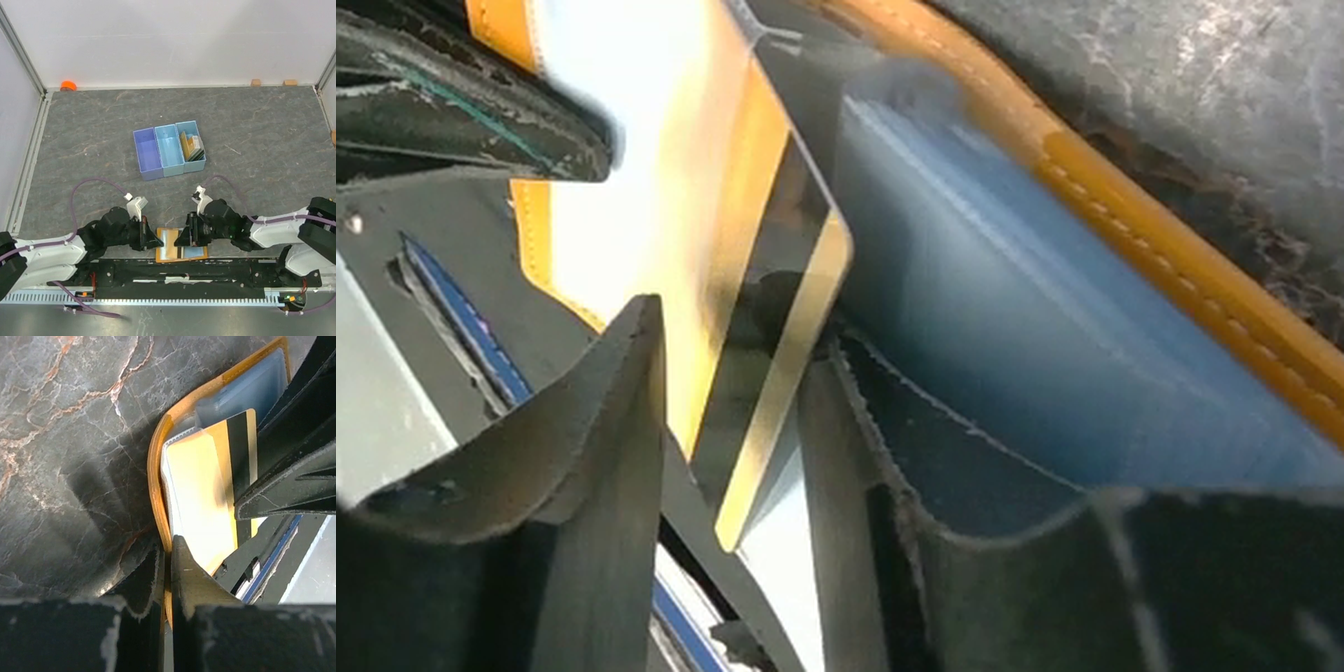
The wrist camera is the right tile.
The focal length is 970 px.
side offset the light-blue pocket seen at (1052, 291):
Right 0.031 meters
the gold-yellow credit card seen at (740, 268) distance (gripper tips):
0.020 meters
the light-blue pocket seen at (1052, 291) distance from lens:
0.093 meters
